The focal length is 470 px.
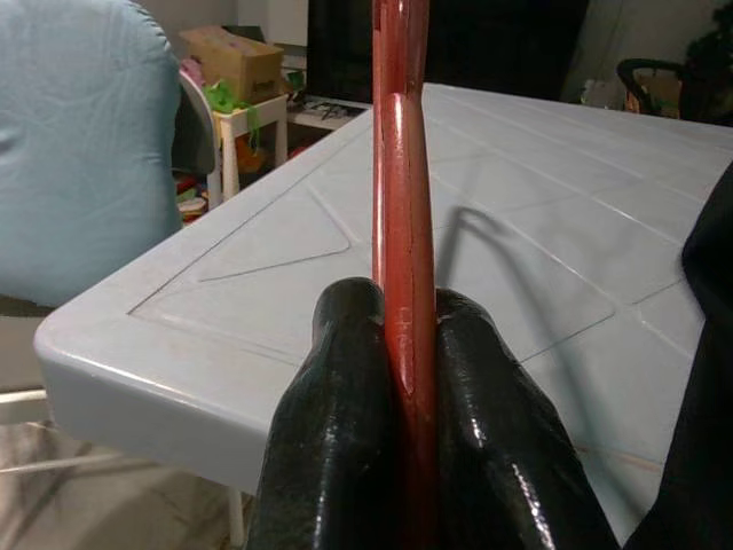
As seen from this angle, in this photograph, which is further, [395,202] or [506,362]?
[395,202]

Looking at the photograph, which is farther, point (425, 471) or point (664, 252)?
point (664, 252)

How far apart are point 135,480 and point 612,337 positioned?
3.092 ft

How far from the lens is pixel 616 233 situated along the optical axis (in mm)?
333

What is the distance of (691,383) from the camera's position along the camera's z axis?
0.659ft

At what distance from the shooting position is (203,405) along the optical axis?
16.6cm

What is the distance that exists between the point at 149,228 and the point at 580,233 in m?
0.61

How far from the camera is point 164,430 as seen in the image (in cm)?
17.4

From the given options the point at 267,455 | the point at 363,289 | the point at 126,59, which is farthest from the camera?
the point at 126,59

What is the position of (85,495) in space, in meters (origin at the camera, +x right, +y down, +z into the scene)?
(-0.522, 0.409, 0.855)

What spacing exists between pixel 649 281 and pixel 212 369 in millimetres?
248

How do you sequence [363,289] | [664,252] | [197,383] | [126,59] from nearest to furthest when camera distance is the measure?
[363,289] → [197,383] → [664,252] → [126,59]

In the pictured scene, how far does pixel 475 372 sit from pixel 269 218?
0.25 meters

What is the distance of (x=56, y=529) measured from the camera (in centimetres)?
80.8

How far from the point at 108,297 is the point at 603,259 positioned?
0.911 ft

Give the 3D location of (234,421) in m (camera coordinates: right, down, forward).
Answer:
(-0.048, 0.052, 0.163)

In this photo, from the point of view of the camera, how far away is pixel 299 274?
0.796ft

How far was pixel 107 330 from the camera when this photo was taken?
19.2cm

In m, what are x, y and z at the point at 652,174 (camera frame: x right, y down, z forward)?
(0.286, -0.099, 0.474)

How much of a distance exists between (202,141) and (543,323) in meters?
0.69

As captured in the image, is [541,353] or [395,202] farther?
[541,353]

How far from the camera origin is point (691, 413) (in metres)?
0.18

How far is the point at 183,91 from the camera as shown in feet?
2.46
